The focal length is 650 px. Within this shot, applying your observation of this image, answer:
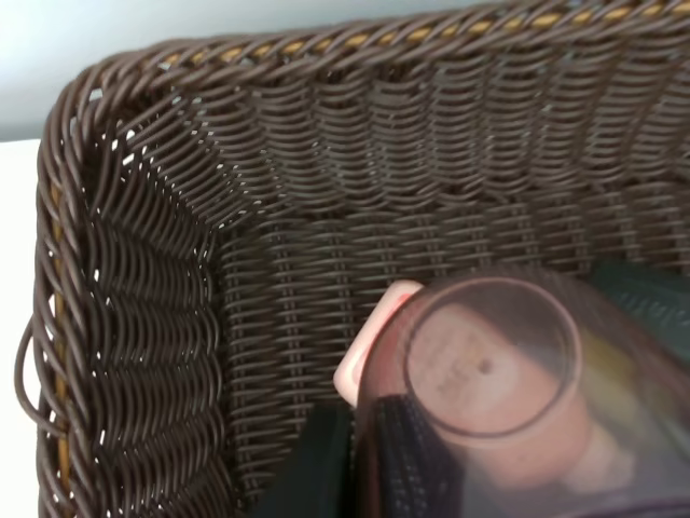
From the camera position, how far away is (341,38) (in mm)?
208

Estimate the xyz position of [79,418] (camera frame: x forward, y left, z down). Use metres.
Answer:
(0.186, 0.076, 0.044)

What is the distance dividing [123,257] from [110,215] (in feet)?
0.047

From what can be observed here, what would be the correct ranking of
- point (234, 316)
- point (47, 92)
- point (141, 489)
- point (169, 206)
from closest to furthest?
point (141, 489), point (169, 206), point (234, 316), point (47, 92)

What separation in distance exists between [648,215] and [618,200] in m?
0.014

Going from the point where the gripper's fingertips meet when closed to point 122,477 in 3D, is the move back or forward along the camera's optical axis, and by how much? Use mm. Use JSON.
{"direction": "forward", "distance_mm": 75}

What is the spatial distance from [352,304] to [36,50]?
0.548 feet

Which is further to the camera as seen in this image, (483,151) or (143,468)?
(483,151)

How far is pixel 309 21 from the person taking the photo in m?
0.278

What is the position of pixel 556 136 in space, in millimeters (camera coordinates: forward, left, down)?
(253, -79, -49)

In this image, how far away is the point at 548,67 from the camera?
0.727 feet

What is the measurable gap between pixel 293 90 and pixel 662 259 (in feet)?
0.544

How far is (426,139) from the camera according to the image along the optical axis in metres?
0.248

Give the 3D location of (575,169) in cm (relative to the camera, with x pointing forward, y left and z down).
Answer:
(27.2, -9.3, -3.8)

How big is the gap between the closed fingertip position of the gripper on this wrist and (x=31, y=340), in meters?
0.115

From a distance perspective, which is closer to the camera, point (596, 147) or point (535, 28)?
point (535, 28)

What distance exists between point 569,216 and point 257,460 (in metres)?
0.163

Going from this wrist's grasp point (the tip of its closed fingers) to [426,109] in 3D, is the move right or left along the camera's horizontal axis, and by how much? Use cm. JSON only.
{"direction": "right", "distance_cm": 2.4}

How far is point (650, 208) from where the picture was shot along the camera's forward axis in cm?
27.8

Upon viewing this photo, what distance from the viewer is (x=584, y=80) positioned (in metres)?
0.229

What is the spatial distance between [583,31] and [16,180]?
0.241 meters

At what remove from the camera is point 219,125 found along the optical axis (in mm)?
232

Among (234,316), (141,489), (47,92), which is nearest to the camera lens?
(141,489)

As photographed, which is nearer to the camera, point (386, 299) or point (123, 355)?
point (123, 355)

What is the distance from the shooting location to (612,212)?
0.908 feet

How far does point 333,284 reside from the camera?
27.4cm

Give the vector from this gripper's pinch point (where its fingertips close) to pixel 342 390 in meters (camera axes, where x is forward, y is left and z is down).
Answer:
(0.117, 0.007, 0.017)
